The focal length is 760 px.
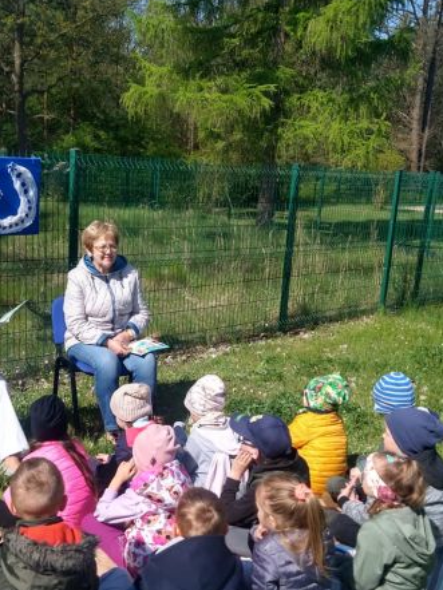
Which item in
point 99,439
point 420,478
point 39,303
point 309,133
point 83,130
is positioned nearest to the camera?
point 420,478

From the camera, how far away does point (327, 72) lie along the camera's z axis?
743 inches

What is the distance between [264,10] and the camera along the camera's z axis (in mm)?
18783

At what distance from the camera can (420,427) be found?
4179 millimetres

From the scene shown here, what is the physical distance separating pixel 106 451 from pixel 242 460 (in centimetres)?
155

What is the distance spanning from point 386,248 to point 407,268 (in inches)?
25.5

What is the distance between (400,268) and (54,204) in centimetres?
620

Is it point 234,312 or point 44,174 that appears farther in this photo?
point 234,312

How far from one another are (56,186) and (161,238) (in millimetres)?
1429

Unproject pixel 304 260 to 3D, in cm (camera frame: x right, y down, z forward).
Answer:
(103, -43, 962)

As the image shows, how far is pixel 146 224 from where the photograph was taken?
7432 mm

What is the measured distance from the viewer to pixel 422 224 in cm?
1118

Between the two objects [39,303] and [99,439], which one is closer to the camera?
[99,439]

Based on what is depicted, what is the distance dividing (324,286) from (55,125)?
68.5ft

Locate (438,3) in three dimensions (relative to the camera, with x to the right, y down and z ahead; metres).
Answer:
(10.95, -14.75, 40.38)

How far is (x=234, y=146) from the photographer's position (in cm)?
1867

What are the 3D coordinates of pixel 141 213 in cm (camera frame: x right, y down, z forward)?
(-78, -78, 734)

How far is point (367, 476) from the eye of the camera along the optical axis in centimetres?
398

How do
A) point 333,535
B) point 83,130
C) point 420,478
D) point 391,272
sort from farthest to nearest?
point 83,130, point 391,272, point 333,535, point 420,478

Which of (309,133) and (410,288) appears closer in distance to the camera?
(410,288)

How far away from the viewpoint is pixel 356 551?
11.4 feet

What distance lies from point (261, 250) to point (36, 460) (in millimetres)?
6156

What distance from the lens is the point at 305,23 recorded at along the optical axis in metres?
18.0
